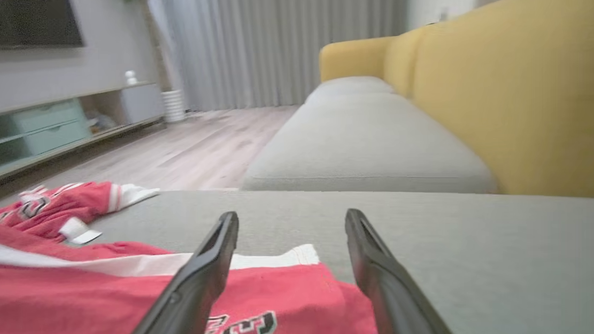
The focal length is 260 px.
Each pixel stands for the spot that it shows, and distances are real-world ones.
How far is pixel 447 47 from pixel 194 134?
2.289 meters

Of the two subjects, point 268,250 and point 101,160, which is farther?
point 101,160

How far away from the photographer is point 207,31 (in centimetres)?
370.2

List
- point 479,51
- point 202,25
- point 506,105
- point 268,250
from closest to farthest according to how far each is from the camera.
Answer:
point 268,250 → point 506,105 → point 479,51 → point 202,25

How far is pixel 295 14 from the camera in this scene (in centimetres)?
346.0

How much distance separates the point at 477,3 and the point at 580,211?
5.192 ft

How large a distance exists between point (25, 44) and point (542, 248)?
2971 mm

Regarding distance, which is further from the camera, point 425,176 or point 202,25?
point 202,25

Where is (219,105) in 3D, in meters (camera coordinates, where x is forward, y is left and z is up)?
(4.015, 1.157, 0.906)

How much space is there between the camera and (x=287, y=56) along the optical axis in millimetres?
3644

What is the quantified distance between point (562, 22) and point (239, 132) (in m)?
2.334

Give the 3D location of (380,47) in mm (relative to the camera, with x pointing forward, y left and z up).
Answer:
(2571, -761, 1089)

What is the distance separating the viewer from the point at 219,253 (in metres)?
0.084

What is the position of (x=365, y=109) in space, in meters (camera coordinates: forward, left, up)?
(1.017, -0.254, 0.209)

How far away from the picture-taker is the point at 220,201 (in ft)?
1.322

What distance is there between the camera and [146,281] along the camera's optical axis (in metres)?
0.177

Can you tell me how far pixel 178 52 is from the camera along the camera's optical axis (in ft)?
12.663

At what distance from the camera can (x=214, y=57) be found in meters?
3.796

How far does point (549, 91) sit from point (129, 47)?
11.824 feet

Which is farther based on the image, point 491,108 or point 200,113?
point 200,113

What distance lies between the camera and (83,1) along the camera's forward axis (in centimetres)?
247.3

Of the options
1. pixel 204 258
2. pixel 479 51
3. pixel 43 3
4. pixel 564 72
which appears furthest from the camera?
pixel 43 3

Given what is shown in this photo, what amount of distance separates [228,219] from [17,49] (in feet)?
9.356
